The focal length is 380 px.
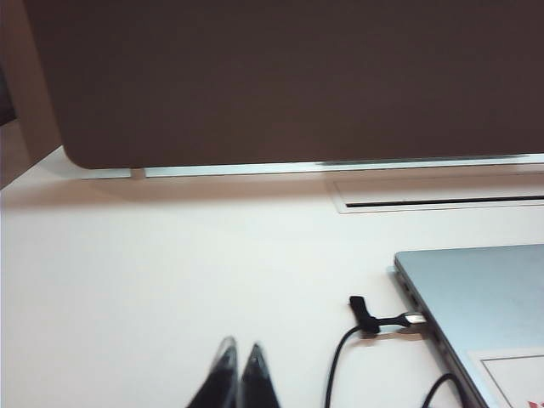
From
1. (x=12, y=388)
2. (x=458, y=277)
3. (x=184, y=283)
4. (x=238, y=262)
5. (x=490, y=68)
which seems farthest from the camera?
(x=490, y=68)

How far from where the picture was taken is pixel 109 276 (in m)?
0.398

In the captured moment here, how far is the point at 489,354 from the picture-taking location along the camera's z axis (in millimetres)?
275

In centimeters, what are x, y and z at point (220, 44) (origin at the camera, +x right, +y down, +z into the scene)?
(-8.1, -22.0, 53.2)

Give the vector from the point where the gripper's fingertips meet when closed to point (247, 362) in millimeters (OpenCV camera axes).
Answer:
(-15, 82, 199)

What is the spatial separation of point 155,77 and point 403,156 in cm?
40.5

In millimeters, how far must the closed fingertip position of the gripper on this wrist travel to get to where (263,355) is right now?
222

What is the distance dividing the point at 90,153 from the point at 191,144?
15.6 cm

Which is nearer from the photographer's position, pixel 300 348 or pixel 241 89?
pixel 300 348

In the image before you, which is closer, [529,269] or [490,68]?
[529,269]

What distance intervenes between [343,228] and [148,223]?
0.818 ft

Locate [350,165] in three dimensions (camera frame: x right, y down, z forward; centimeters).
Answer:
(12.3, -6.8, 66.2)

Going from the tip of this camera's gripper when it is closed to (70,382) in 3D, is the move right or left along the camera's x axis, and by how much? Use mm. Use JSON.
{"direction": "left", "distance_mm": 143}

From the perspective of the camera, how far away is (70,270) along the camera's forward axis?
40.8cm

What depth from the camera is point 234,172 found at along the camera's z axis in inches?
25.38

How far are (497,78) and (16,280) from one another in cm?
68.0

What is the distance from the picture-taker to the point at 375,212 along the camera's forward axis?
0.519 m

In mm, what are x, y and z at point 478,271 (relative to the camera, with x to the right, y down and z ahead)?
(186, 62, 364)

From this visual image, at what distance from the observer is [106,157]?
1.993ft

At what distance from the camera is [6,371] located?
0.290 m

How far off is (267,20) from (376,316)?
0.404 meters

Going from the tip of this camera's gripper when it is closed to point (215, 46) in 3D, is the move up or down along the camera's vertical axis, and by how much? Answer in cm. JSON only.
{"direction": "up", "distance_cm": 25.6}

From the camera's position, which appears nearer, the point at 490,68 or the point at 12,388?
the point at 12,388

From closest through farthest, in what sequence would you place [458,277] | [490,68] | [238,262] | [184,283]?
[458,277] → [184,283] → [238,262] → [490,68]

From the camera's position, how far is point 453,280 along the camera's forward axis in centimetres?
35.0

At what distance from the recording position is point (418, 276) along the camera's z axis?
0.357 metres

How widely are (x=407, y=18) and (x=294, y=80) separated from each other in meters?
0.173
